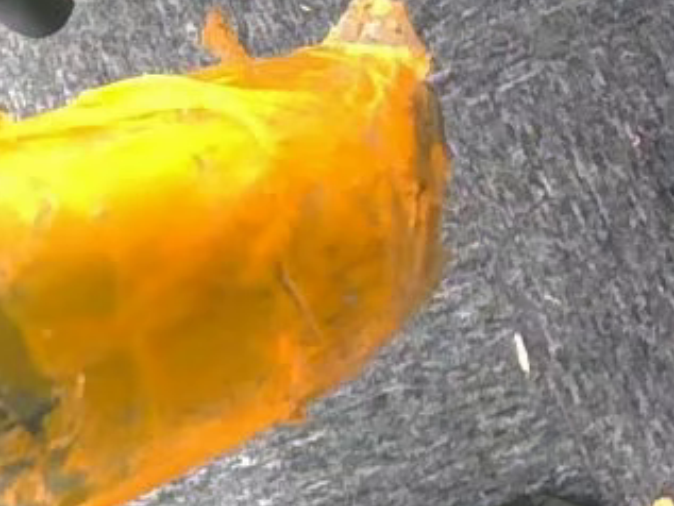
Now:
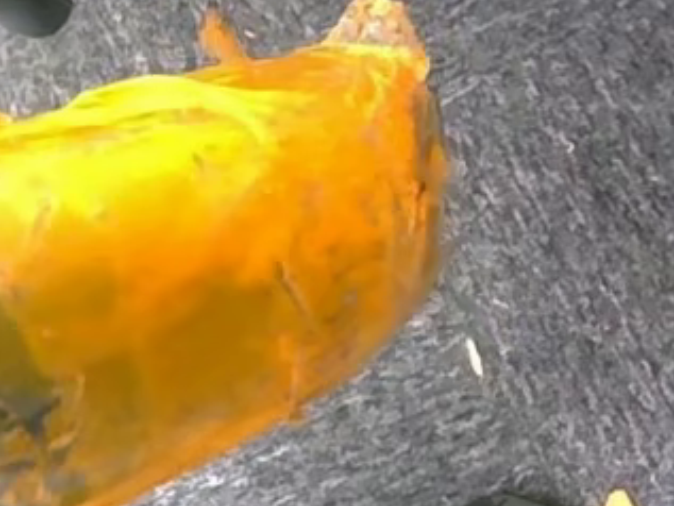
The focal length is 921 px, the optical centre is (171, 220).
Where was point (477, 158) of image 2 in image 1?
[536, 147]
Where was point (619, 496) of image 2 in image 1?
[665, 503]
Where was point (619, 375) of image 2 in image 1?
[673, 379]
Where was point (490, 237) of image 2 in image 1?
[544, 229]
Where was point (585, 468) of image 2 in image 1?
[631, 473]
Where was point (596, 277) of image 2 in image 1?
[655, 277]
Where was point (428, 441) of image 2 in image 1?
[468, 435]
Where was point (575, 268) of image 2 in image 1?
[633, 267]
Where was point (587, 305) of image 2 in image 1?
[644, 305]
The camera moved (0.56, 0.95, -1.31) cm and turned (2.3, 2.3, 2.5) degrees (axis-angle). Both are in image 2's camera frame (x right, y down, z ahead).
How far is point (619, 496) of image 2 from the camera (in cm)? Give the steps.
Same point in image 1: (665, 503)
Lens distortion: small
Without the rotation = (665, 503) rotated by (-2.3, -2.3, -2.5) degrees = (637, 517)
Disparity in y = 517 - 496 = 21 px
Pixels from centre = 517 - 220 = 297 px
Depth = (focal length * move down - pixels from centre * move ahead) / disparity = (921 * 0.95 - 297 * (-1.31)) / 21 = (874.95 - (-389.07)) / 21 = 1264.02 / 21 = 60.2 cm
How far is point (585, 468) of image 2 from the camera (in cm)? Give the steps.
Same point in image 1: (631, 473)
Lens distortion: small
Without the rotation = (631, 473) rotated by (-2.3, -2.3, -2.5) degrees = (602, 488)
Disparity in y = 488 - 468 = 20 px
Pixels from centre = 488 - 220 = 268 px
Depth = (focal length * move down - pixels from centre * move ahead) / disparity = (921 * 0.95 - 268 * (-1.31)) / 20 = (874.95 - (-351.08)) / 20 = 1226.03 / 20 = 61.3 cm
